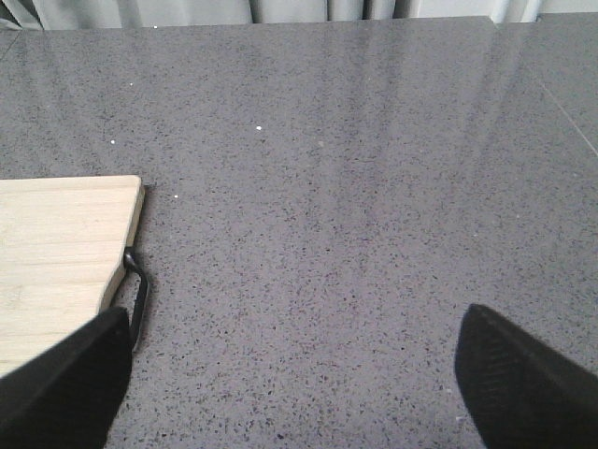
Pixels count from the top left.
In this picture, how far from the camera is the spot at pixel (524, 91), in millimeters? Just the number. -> 549
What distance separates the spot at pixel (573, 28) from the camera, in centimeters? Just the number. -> 65.8
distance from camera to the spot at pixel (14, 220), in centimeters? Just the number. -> 38.4
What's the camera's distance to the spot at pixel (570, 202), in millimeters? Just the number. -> 425
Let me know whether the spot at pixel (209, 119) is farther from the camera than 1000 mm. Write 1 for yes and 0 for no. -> 0
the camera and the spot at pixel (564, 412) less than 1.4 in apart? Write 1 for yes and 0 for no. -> 0
